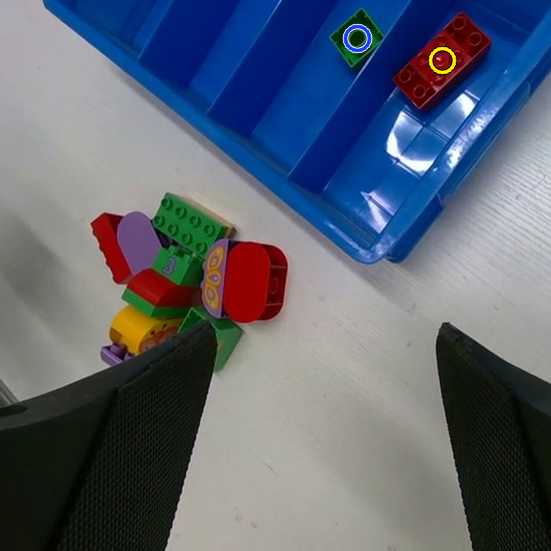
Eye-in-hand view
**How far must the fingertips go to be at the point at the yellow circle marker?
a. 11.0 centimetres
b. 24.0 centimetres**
b

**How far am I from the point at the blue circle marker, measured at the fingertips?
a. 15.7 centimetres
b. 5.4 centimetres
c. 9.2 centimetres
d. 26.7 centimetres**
d

